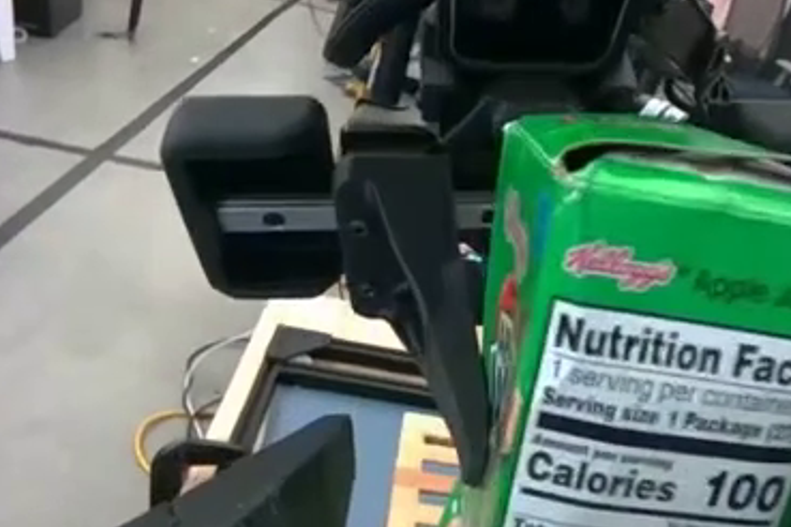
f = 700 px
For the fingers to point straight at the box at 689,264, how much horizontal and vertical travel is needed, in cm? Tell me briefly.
That's 1.1 cm to the right and 3.5 cm up.

